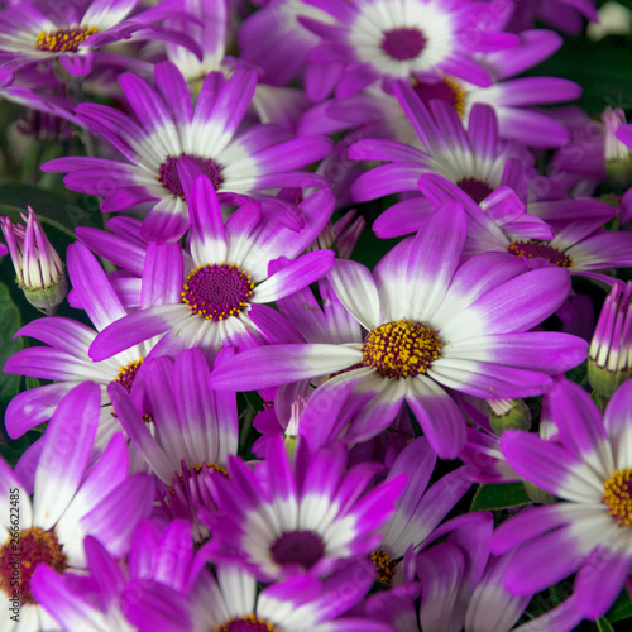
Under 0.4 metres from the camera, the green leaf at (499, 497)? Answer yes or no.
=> Yes.
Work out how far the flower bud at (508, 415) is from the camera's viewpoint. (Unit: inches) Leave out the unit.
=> 7.4
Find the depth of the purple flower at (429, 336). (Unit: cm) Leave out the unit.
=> 20.4
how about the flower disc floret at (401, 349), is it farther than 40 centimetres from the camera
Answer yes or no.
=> No.
